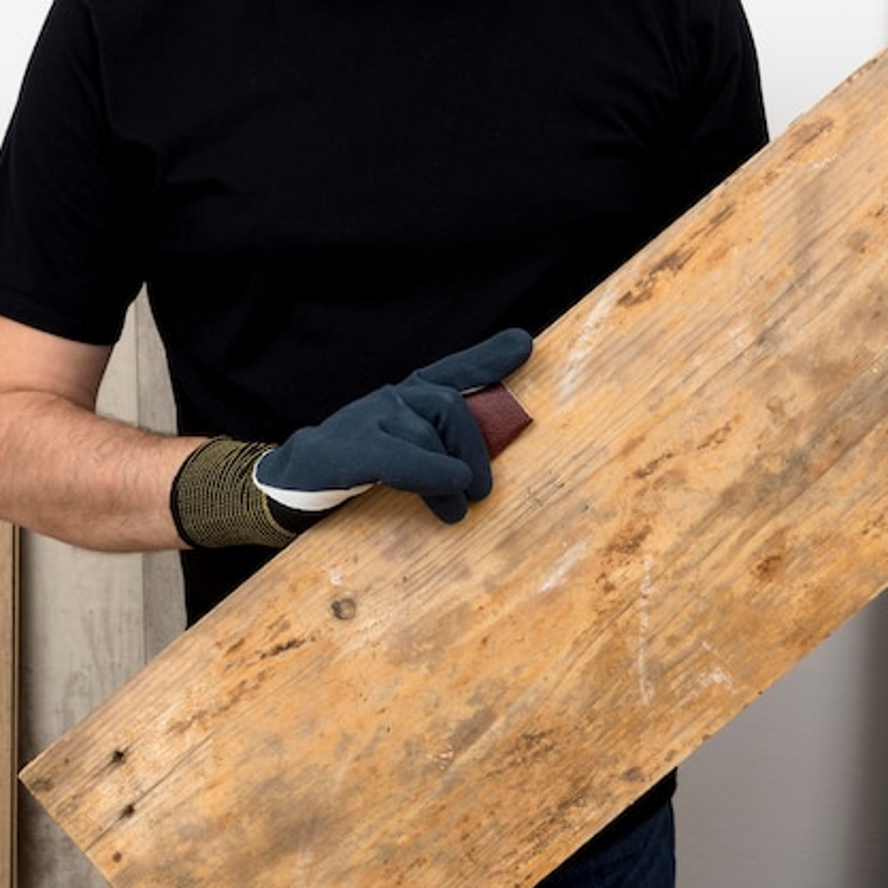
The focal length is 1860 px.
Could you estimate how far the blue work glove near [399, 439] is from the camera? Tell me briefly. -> Roughly 108.6 cm.
